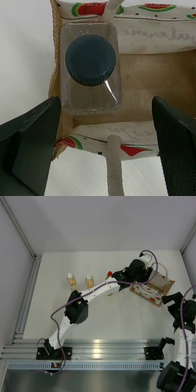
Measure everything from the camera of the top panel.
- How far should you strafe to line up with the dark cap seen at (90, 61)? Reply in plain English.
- In the left-right direction, the dark cap seen at (90, 61) is displaced from the claw by 1.0 cm to the left.
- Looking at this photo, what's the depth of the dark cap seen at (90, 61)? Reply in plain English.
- From the viewpoint of this photo, the dark cap seen at (90, 61) is 14.5 cm away.
